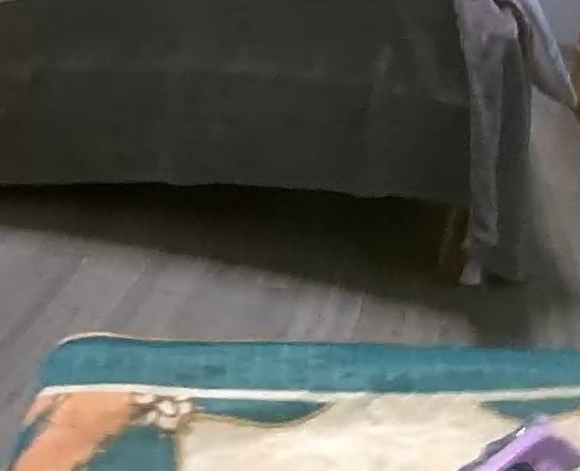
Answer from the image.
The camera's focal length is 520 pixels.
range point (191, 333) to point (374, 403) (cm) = 43.5
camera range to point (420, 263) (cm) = 87.4
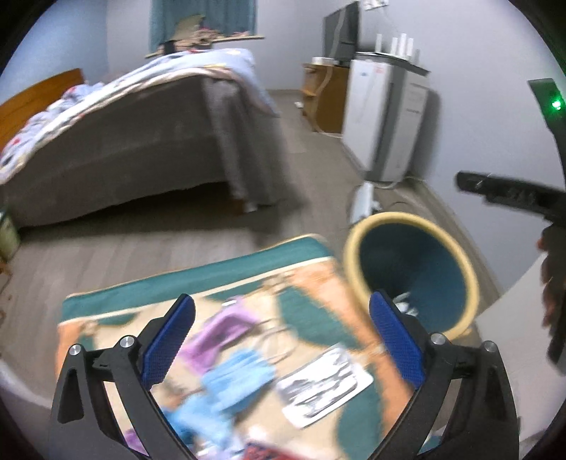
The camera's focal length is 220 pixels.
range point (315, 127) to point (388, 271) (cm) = 125.9
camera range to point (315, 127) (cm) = 139.8
